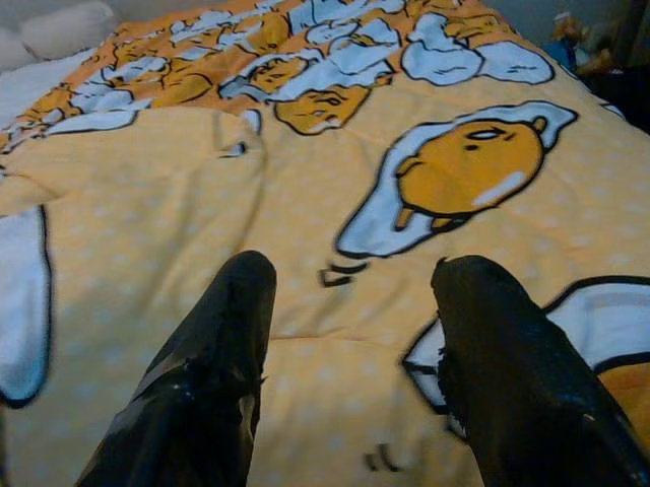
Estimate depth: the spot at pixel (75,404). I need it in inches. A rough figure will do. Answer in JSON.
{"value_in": 11}

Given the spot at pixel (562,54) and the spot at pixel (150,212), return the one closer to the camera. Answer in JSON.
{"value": "spot at pixel (150,212)"}

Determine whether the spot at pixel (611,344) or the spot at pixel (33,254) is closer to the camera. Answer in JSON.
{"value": "spot at pixel (611,344)"}

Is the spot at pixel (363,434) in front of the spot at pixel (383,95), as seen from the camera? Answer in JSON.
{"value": true}

